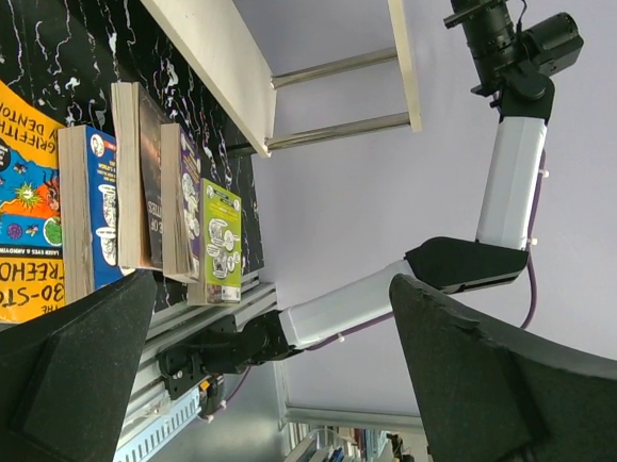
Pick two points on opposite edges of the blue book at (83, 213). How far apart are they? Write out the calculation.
Real span ≈ 5.4 cm
Endpoints: (62, 215), (116, 212)
Span in pixels = sqrt((116 - 62)^2 + (215 - 212)^2) = 54 px
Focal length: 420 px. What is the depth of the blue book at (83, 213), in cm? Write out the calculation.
Distance from the camera = focal length * real span / span in pixels = 420 * 5.4 / 54 = 42.0 cm
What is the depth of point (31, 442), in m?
0.08
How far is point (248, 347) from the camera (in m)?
0.57
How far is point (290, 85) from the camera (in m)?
0.88
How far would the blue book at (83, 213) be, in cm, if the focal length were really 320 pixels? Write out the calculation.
Distance from the camera = focal length * real span / span in pixels = 320 * 5.4 / 54 = 32.0 cm
